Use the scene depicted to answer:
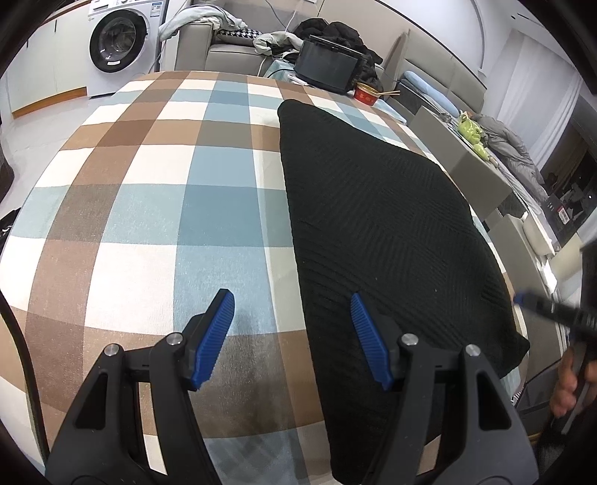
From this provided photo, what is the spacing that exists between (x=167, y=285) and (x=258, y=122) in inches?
10.58

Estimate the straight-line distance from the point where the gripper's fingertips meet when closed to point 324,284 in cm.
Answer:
2.7

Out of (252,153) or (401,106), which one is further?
(401,106)

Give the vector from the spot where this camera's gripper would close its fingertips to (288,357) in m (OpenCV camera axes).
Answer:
(-0.002, 0.048, 0.007)

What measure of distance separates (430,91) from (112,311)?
117.52 inches

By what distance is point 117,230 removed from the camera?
15.0 centimetres

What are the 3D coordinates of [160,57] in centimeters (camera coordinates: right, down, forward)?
(-102.3, -136.6, 114.7)

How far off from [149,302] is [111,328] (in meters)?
0.036

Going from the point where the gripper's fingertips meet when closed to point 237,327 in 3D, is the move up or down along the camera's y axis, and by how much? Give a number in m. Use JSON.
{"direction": "down", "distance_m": 0.028}

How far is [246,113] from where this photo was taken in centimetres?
32.4

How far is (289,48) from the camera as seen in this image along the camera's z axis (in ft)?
4.328

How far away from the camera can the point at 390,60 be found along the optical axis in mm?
2060

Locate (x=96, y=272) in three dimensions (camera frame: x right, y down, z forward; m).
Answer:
(-0.147, 0.029, 0.123)

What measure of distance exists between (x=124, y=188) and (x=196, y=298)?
0.135m

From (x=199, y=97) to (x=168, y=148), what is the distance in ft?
0.567

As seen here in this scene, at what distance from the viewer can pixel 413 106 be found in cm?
205.4

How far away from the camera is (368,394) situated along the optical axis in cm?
10.8

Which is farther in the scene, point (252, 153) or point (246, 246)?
point (252, 153)

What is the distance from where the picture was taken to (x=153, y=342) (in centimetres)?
11.5

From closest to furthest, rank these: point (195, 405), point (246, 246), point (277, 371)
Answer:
point (195, 405)
point (277, 371)
point (246, 246)

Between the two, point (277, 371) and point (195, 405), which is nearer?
point (195, 405)

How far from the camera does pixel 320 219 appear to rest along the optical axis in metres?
0.177

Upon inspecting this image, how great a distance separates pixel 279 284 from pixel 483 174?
3.360 ft

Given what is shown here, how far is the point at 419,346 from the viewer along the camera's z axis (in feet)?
0.212

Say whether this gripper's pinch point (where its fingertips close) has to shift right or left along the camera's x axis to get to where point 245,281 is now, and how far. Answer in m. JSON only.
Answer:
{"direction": "left", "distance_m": 0.034}

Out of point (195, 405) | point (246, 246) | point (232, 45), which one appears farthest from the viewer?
point (232, 45)

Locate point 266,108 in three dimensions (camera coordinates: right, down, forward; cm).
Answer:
(-4.4, -21.8, 35.4)
